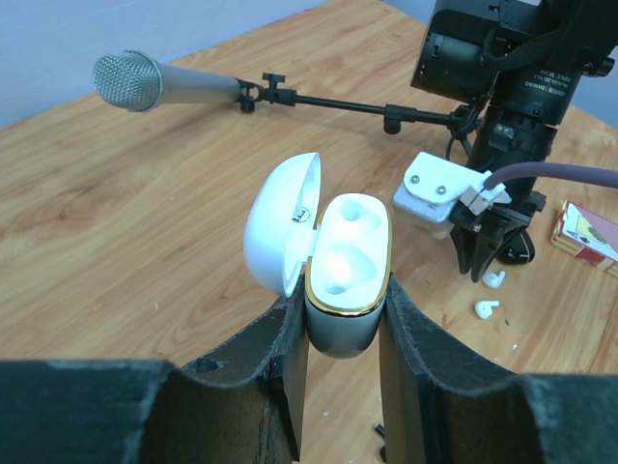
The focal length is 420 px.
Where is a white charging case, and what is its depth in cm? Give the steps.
Location: (344, 248)
Opposite edges: (266, 180), (381, 312)
Span in pixels = √((381 − 266)² + (312 − 180)²) = 175 px
Physical span ≈ 4.7 cm
Distance from the camera = focal length × physical span ÷ span in pixels = 420 × 4.7 ÷ 175 = 11.3 cm
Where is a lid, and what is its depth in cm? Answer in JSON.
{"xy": [278, 236], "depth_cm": 10.2}
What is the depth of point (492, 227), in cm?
31.0
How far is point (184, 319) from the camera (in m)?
0.365
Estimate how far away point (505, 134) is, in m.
0.312
